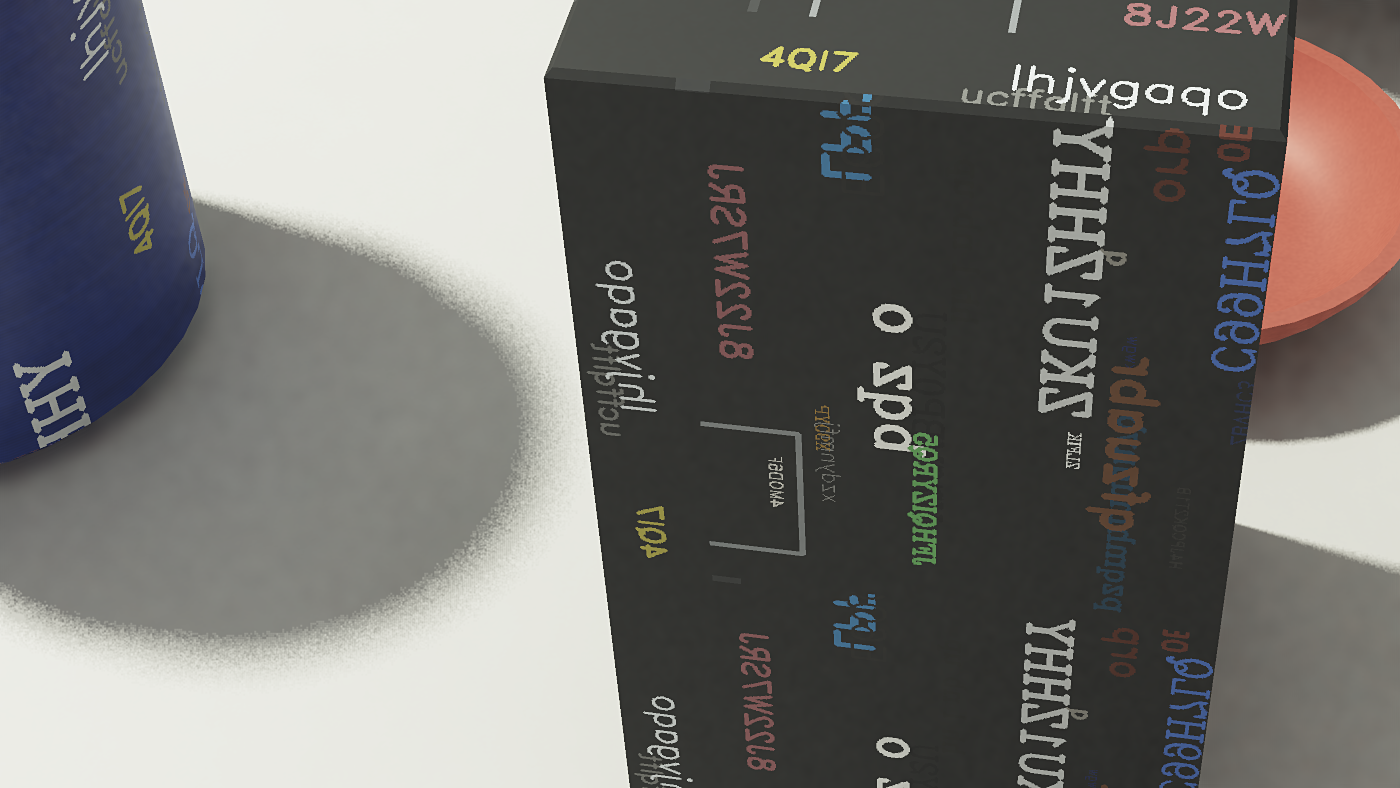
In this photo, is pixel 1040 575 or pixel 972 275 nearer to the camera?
pixel 972 275

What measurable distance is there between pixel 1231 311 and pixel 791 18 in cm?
5.3

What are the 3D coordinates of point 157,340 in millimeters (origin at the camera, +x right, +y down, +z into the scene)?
(-85, -8, 409)

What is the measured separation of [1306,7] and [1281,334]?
4.07 inches

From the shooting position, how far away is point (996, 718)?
31.6cm

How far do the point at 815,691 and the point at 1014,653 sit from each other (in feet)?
0.09

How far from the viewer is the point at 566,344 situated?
0.42 metres

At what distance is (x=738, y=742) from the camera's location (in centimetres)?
33.0

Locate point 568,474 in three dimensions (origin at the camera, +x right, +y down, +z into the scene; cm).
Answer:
(-2.0, 1.2, 39.9)

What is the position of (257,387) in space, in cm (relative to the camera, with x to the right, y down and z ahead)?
(-7.1, -0.1, 41.6)

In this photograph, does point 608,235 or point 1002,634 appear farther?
point 1002,634

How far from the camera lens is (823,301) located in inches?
10.73

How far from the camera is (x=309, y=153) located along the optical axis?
45.7 cm

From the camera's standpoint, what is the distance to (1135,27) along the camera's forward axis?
258 millimetres

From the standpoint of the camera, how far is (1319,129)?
1.416 feet

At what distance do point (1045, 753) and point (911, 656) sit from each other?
23mm

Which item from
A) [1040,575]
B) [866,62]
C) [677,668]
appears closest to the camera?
[866,62]

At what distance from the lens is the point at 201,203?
1.474 feet

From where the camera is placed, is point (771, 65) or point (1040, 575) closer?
point (771, 65)

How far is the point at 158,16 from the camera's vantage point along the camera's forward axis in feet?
1.60

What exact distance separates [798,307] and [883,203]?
18 mm

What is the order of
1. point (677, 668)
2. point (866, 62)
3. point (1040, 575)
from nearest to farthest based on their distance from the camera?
point (866, 62)
point (1040, 575)
point (677, 668)

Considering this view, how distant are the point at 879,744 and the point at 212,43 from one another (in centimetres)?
22.1
